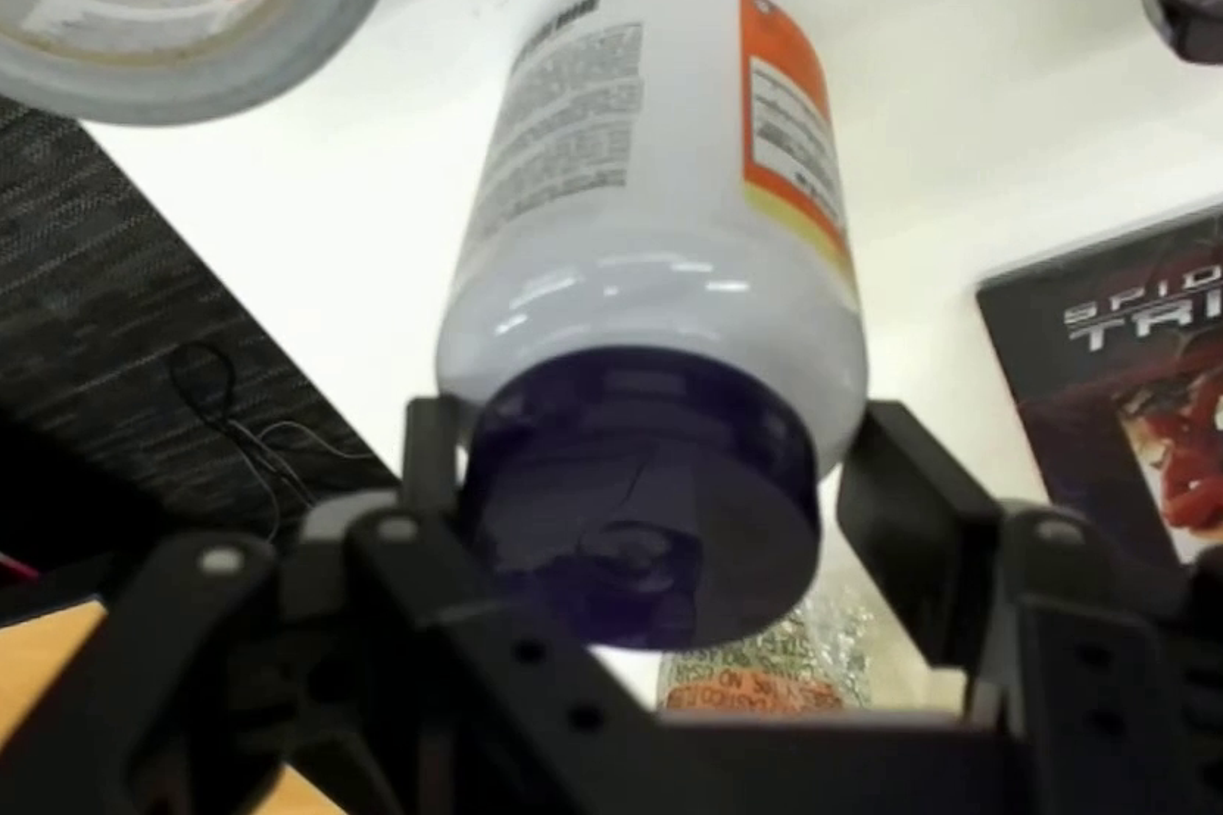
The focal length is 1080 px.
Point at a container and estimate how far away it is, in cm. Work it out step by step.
Position in the image: (668, 153)
Endpoints: (439, 339), (853, 277)
Apparent span = sqrt((853 - 439)^2 + (339 - 277)^2) = 419 px
True span ≈ 5.8 cm
Depth = focal length * true span / apparent span = 1080 * 5.8 / 419 = 14.9 cm
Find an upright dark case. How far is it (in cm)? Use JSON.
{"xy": [1139, 374], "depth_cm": 21.0}
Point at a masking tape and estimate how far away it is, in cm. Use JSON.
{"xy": [111, 94], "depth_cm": 18.3}
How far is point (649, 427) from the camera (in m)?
0.128
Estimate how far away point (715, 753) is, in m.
0.088
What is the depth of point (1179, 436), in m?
0.201
